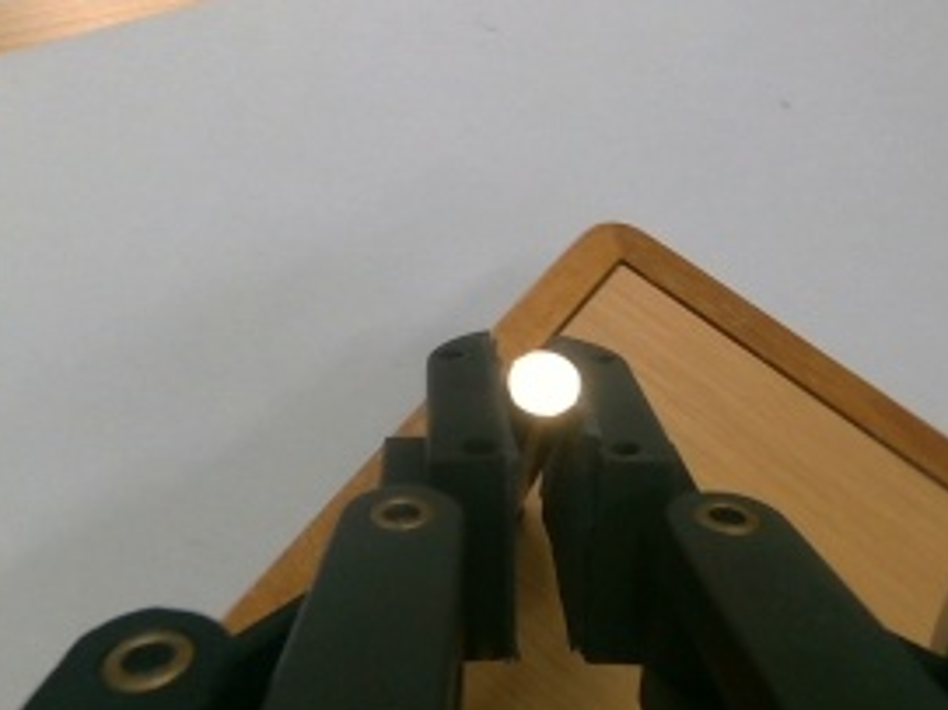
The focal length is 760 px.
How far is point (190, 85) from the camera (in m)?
0.226
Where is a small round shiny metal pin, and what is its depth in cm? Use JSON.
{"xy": [543, 382], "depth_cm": 10.5}
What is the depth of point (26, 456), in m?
0.159
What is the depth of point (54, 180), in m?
0.200
